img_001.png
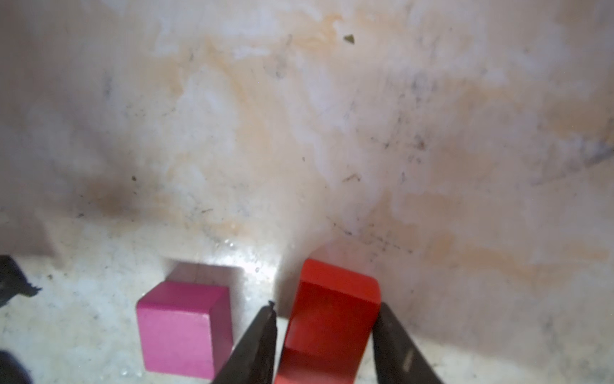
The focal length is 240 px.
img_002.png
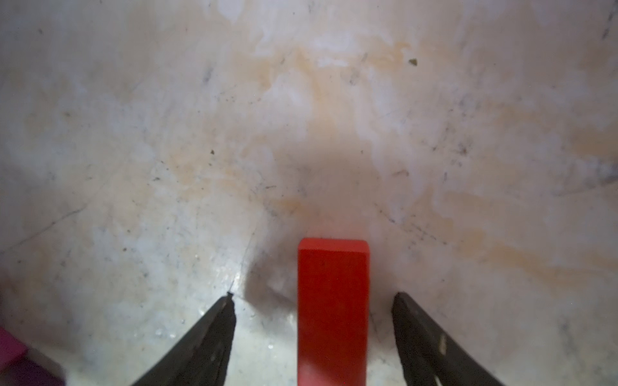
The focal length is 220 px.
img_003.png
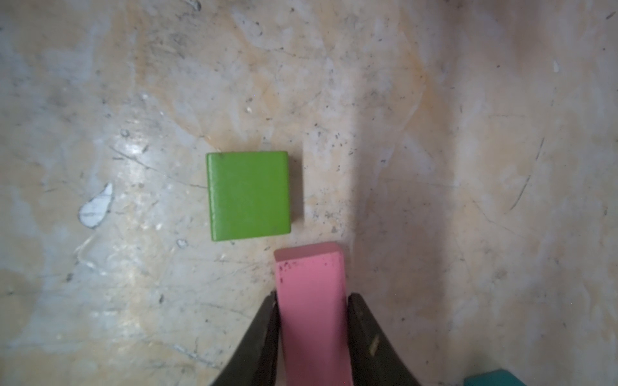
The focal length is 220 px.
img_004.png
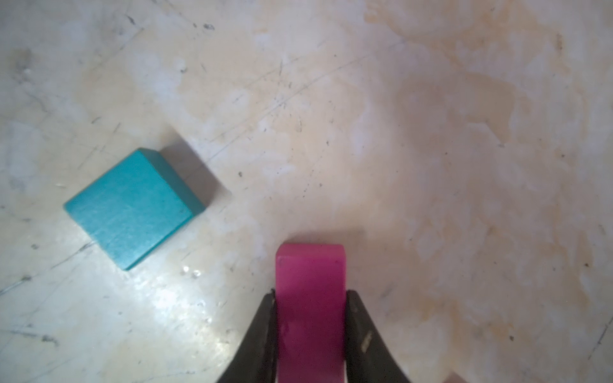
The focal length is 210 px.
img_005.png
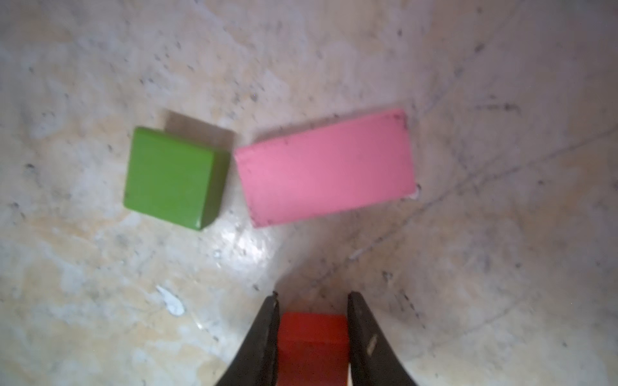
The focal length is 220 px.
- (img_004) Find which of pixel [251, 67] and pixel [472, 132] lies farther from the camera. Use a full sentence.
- Comparing pixel [251, 67] with pixel [472, 132], the object at greater depth is pixel [472, 132].
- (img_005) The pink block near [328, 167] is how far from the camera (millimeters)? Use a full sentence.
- The pink block near [328, 167] appears at a camera distance of 73 millimetres.
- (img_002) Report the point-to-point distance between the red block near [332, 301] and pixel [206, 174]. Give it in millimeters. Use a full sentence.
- The red block near [332, 301] and pixel [206, 174] are 80 millimetres apart.
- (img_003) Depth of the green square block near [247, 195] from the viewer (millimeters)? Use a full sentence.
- Along the camera's viewing axis, the green square block near [247, 195] is 79 millimetres out.
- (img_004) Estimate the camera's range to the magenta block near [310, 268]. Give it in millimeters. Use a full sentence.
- In camera coordinates, the magenta block near [310, 268] has a depth of 86 millimetres.
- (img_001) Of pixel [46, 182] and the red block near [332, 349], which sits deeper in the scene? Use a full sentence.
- Between the red block near [332, 349] and pixel [46, 182], the one that lies farther from the camera is pixel [46, 182].
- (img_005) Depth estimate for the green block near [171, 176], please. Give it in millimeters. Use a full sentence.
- The distance from the camera to the green block near [171, 176] is 76 millimetres.
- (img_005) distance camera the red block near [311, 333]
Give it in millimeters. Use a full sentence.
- The red block near [311, 333] is at a depth of 83 millimetres.
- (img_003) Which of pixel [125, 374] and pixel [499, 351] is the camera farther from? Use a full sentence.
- Out of pixel [125, 374] and pixel [499, 351], the one further from the camera is pixel [499, 351].
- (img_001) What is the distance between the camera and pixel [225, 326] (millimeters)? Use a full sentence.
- In camera coordinates, pixel [225, 326] has a depth of 106 millimetres.
